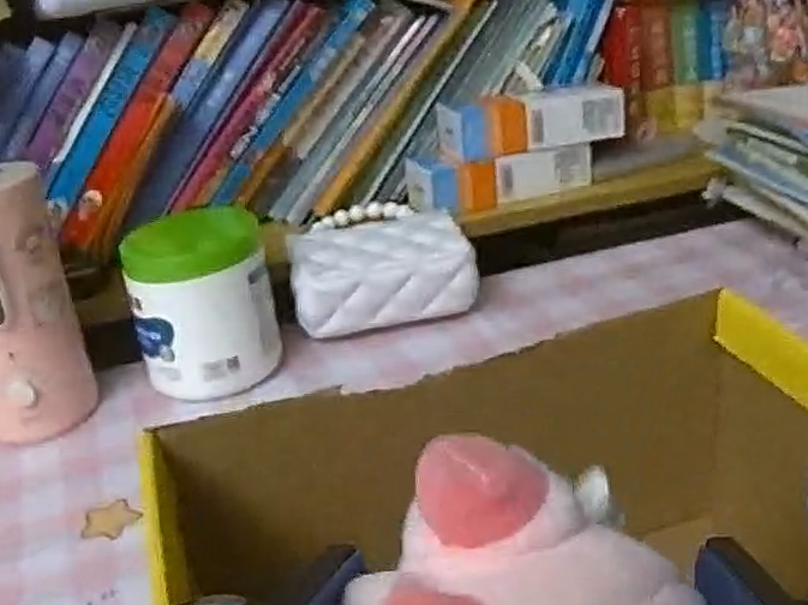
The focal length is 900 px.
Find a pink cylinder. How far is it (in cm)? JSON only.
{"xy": [5, 309], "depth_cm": 46.8}
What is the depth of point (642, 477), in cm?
39.6
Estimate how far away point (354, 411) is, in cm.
32.5
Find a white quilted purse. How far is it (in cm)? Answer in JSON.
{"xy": [383, 274], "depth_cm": 59.3}
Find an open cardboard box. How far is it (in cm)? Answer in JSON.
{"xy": [247, 477], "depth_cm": 31.6}
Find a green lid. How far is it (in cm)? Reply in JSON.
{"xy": [191, 247], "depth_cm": 51.6}
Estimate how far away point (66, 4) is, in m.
0.528
